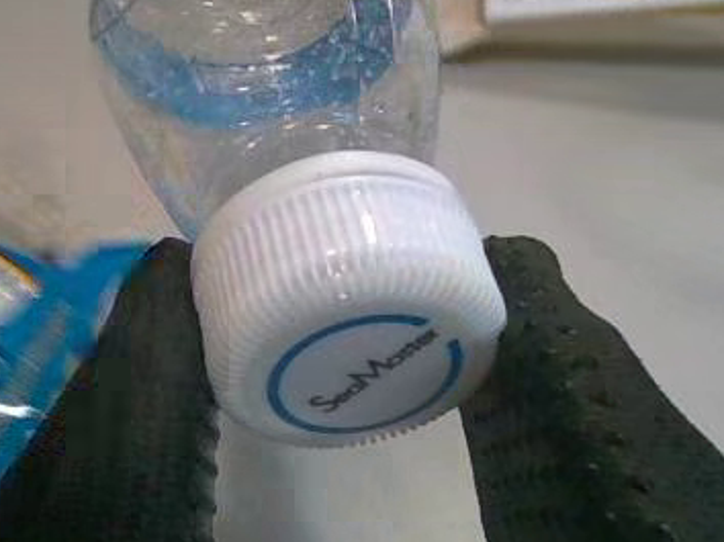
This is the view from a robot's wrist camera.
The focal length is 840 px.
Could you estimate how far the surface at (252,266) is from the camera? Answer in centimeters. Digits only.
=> 7.5
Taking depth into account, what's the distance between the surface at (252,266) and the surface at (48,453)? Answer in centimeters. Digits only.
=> 2.4
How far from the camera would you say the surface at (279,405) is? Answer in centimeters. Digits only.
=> 8.0
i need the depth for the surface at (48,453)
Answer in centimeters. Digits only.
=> 6.4
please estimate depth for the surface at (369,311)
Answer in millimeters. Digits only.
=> 73
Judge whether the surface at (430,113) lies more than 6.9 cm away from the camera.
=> yes
